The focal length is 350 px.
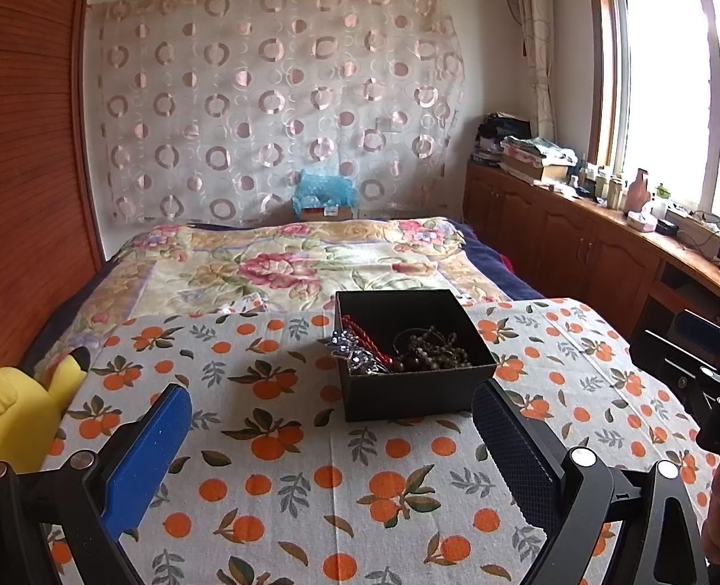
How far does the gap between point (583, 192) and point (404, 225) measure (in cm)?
101.2

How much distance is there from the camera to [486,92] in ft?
6.516

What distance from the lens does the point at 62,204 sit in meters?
0.787

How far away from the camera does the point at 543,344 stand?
1.289 feet

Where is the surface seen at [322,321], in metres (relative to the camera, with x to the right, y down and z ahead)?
(-0.045, 0.034, 0.412)

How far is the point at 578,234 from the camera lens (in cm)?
138.2

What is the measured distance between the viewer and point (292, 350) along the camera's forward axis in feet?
1.193

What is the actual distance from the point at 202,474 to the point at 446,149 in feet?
7.482

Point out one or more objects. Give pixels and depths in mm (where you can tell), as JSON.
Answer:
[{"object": "orange-print cloth", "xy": [311, 474], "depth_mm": 238}, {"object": "red cord bracelet", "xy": [362, 334]}, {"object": "floral quilt", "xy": [288, 263], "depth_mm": 1199}, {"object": "black open box", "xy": [416, 388], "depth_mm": 274}]

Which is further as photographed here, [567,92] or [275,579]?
[567,92]

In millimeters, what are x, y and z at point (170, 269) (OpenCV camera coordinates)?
(-645, -79, 1077)

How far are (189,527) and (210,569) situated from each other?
36 mm

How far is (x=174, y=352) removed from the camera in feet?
1.115

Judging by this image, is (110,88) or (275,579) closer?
(275,579)

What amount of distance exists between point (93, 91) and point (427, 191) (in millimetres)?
2243

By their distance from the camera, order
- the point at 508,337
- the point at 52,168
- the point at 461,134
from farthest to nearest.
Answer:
1. the point at 461,134
2. the point at 52,168
3. the point at 508,337

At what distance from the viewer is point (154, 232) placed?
4.109 ft

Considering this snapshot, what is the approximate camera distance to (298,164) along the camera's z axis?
1995 mm
